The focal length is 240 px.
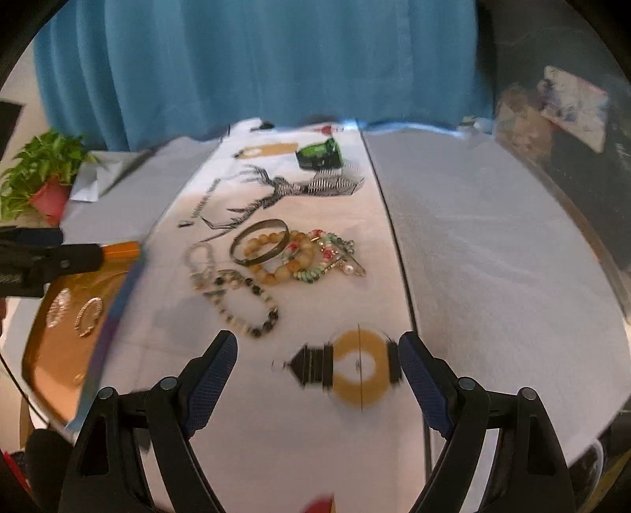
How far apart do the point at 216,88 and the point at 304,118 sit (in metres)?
0.23

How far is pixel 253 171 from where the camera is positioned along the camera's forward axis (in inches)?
13.98

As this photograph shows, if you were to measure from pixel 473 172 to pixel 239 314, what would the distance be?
393 millimetres

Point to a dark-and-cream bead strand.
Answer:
(252, 307)

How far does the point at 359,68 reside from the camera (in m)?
0.34

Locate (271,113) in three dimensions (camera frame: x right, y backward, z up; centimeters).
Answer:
(-9.9, -45.2, 33.6)

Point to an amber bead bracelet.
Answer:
(281, 260)

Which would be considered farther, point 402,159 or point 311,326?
point 402,159

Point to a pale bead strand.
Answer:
[200, 260]

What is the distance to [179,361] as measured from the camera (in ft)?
0.53

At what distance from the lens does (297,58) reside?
1.121ft

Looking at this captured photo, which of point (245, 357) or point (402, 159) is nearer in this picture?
point (245, 357)

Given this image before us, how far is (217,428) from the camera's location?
12.9 centimetres

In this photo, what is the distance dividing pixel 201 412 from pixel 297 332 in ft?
0.37

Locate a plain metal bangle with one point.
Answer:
(260, 241)

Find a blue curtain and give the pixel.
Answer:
(255, 59)

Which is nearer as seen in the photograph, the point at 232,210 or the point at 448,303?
the point at 448,303

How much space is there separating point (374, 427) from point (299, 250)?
0.509ft

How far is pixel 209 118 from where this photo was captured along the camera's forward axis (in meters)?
0.45

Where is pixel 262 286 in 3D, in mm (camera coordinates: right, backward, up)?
(-46, -206, -17)

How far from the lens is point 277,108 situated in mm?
429

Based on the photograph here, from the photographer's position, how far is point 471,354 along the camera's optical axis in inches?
5.75

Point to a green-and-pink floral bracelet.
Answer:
[316,257]
